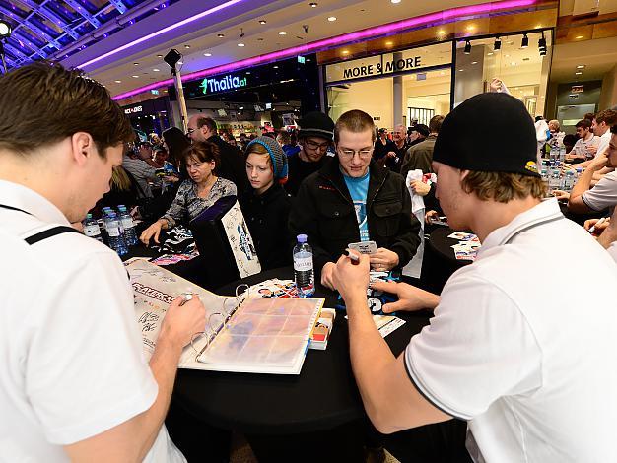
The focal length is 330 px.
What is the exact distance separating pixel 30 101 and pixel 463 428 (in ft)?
4.93

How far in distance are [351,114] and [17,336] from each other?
1.85 meters

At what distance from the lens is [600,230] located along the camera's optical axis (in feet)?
7.72

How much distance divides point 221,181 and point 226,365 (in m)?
2.08

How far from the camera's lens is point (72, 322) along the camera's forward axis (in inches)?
22.1

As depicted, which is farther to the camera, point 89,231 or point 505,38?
point 505,38

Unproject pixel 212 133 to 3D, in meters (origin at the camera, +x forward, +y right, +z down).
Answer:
(4.38, -1.26, -1.29)

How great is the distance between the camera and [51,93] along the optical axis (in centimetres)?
72

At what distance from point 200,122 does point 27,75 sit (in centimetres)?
381

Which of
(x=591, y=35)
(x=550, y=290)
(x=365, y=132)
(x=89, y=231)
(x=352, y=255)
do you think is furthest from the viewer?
(x=591, y=35)

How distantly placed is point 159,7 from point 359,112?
788cm

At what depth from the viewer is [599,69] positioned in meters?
12.5

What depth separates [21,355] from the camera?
1.84 feet

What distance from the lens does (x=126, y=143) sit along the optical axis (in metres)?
0.97

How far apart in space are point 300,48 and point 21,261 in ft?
33.8

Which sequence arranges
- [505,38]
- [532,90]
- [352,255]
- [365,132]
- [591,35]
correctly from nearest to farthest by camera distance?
[352,255]
[365,132]
[505,38]
[591,35]
[532,90]

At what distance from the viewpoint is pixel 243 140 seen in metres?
10.2

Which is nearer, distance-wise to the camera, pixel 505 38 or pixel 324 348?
pixel 324 348

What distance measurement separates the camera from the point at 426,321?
1283 mm

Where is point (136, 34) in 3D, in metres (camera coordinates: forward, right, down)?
(8.41, -4.35, -4.97)

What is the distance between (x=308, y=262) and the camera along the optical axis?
1.55m

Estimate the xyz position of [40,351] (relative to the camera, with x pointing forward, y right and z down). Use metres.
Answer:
(0.55, -0.44, 0.20)

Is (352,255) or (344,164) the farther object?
(344,164)
